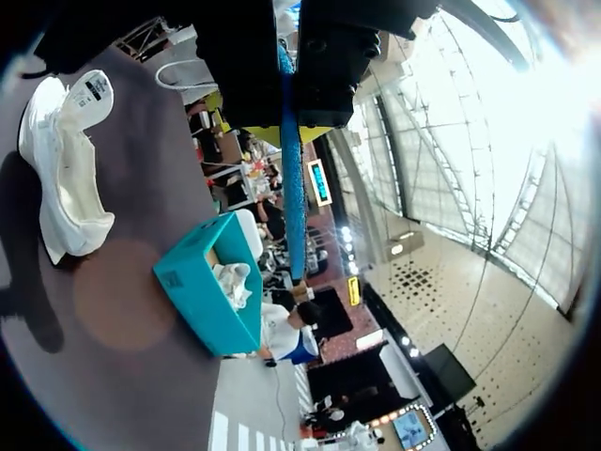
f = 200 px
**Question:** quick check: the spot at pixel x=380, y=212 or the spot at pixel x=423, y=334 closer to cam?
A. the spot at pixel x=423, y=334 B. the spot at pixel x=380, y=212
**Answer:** A

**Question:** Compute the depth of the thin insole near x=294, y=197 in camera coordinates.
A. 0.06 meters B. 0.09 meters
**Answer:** B

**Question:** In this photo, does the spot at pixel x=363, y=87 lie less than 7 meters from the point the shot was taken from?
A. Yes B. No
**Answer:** A

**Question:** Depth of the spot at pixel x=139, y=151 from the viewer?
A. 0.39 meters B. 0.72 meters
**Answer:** A

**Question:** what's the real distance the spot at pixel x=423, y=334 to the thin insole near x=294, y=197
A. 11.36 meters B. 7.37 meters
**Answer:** B

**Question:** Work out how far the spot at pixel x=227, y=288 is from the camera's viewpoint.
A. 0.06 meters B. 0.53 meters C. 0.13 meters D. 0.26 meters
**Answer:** B

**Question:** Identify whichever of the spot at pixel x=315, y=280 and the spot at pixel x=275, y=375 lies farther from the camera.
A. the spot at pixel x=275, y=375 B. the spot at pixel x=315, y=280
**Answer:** B

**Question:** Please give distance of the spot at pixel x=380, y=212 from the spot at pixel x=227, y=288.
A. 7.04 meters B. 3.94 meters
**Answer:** A

